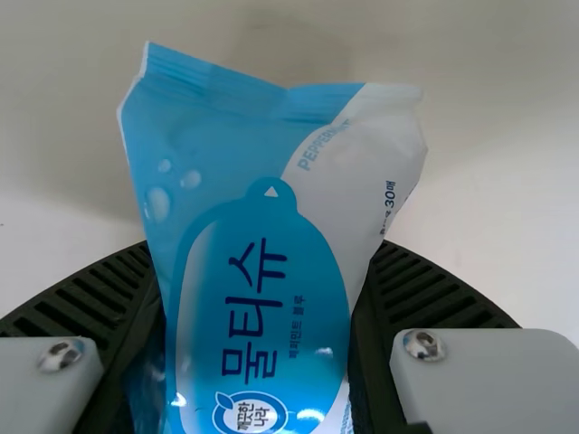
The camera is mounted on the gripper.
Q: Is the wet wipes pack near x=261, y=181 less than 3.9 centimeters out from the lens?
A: No
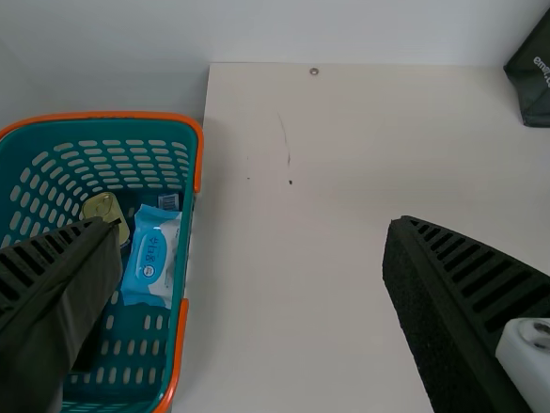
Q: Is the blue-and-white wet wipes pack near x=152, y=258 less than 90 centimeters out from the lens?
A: Yes
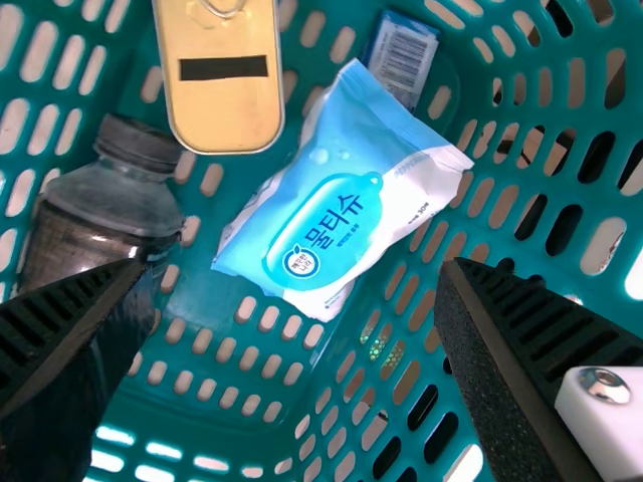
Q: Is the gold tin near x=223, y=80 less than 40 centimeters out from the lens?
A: Yes
